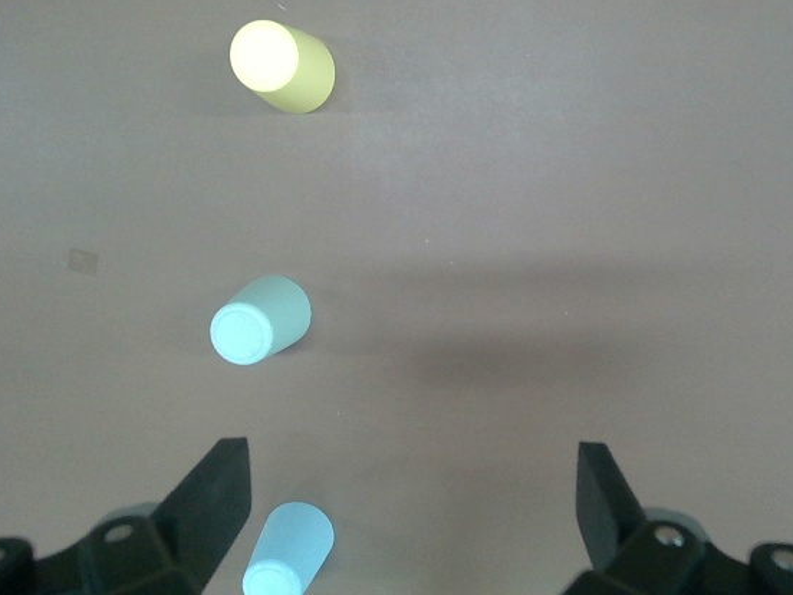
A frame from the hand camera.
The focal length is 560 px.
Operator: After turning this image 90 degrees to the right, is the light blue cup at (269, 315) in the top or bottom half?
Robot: Top.
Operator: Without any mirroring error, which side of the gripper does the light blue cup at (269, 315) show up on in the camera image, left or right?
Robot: Left.
